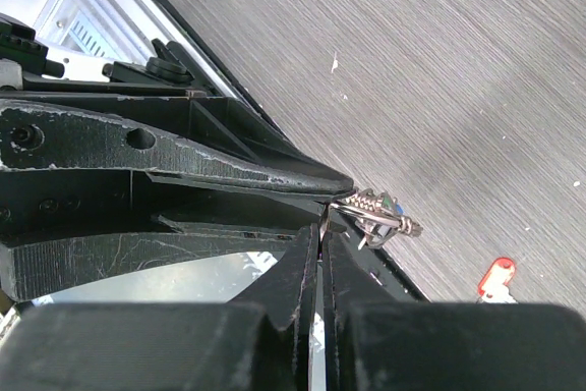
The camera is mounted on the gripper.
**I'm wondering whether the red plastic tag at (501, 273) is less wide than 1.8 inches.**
Yes

